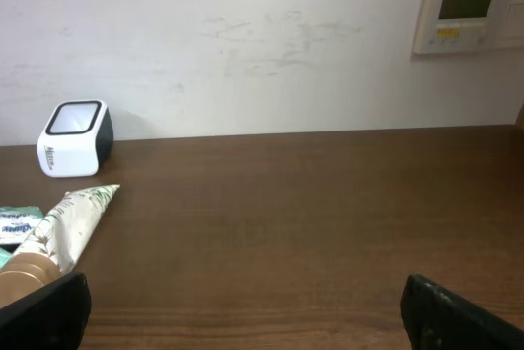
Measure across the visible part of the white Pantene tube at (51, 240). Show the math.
Physical size ≈ 5.4 cm
Endpoints: (36, 227), (76, 262)
Apparent size = √((76 - 36)² + (262 - 227)²) = 53 px
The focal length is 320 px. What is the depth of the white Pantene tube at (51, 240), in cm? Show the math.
Distance from the camera = focal length · physical size / apparent size = 320 · 5.4 / 53 = 32.6 cm
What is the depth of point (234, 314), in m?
0.283
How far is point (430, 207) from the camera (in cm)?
41.4
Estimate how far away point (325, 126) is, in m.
0.636
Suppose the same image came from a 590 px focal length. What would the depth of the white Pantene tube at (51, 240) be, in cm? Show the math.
Distance from the camera = focal length · physical size / apparent size = 590 · 5.4 / 53 = 60.1 cm
